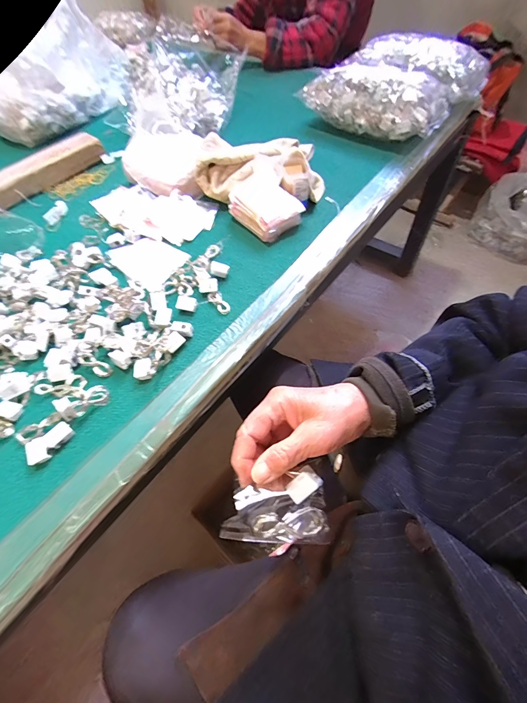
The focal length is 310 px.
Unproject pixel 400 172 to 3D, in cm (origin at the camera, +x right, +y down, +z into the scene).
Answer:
(26.9, -35.2, 61.6)

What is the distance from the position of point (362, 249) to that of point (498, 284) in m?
0.51

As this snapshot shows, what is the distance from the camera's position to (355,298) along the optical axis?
1216 millimetres

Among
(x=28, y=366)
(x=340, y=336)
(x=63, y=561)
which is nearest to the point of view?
(x=63, y=561)

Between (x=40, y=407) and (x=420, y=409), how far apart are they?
44.8 centimetres

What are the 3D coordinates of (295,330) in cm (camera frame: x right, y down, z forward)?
(11.3, -7.5, 111.2)

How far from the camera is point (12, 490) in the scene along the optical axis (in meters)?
0.36

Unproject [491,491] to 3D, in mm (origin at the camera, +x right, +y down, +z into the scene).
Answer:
(128, 79, 176)

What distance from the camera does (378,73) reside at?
635 mm

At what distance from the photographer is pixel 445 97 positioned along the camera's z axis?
25.76 inches

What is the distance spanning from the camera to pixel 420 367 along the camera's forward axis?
27.3cm

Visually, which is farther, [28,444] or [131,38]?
[131,38]

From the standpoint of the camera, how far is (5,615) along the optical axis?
307mm

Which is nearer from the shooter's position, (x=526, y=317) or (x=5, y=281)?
(x=526, y=317)

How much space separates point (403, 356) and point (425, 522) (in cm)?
13.8

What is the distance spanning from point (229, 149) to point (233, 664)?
77.7 centimetres

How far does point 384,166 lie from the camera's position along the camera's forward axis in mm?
633

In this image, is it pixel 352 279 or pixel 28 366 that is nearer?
pixel 28 366

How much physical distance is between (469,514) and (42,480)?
1.395 feet

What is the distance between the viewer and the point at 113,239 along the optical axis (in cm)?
56.7

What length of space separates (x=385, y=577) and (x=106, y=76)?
1321 millimetres

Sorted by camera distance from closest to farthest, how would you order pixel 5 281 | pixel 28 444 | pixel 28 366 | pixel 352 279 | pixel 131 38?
pixel 28 444 < pixel 28 366 < pixel 5 281 < pixel 352 279 < pixel 131 38

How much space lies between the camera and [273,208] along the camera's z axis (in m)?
0.57
